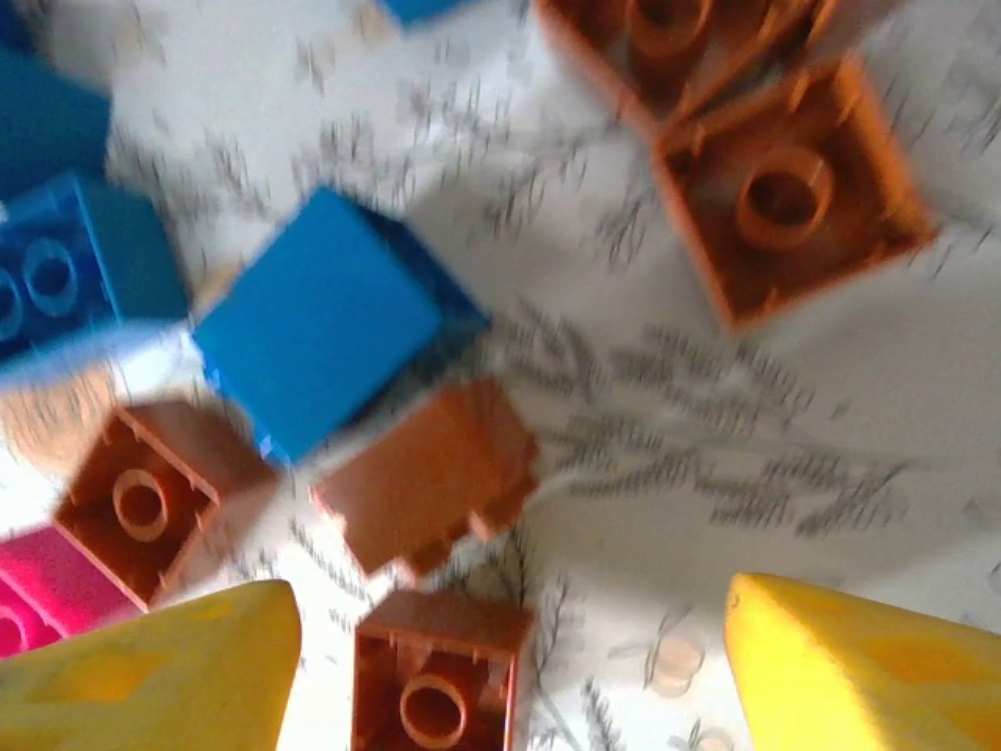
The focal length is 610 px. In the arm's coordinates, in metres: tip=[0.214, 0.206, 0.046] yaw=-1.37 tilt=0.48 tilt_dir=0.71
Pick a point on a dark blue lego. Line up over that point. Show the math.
Dark blue lego: at (53, 121)
Spot straight below the gripper: (552, 541)
Gap right in the image: about -0.108 m
Gap up in the image: about 0.093 m
Image right, in the arm's axes = (cos(yaw), sin(yaw)) = (cos(-1.37), sin(-1.37)) = (0.199, -0.980)
Image up, in the arm's axes = (-sin(yaw), cos(yaw)) = (0.980, 0.199)
Move = gap right * image right + gap up * image up = -0.108 * (0.199, -0.980) + 0.093 * (0.980, 0.199) = (0.070, 0.124) m
Goal = tip + move = (0.214, 0.206) + (0.070, 0.124) = (0.284, 0.330) m
Distance to move = sqrt(0.070^2 + 0.124^2) = 0.142 m
Lined up to begin with (within 0.02 m)? 0.142 >= 0.02, so no
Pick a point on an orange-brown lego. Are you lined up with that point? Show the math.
Orange-brown lego: at (443, 676)
Spot straight below the gripper: (552, 541)
Gap right in the image: about -0.018 m
Gap up in the image: about -0.022 m
Image right, in the arm's axes = (cos(yaw), sin(yaw)) = (cos(-1.37), sin(-1.37)) = (0.199, -0.980)
Image up, in the arm's axes = (-sin(yaw), cos(yaw)) = (0.980, 0.199)
Move = gap right * image right + gap up * image up = -0.018 * (0.199, -0.980) + (-0.022) * (0.980, 0.199) = (-0.025, 0.013) m
Goal = tip + move = (0.214, 0.206) + (-0.025, 0.013) = (0.189, 0.219) m
Distance to move = sqrt((-0.025)^2 + 0.013^2) = 0.028 m
Lined up (within 0.02 m)? 0.028 >= 0.02, so no
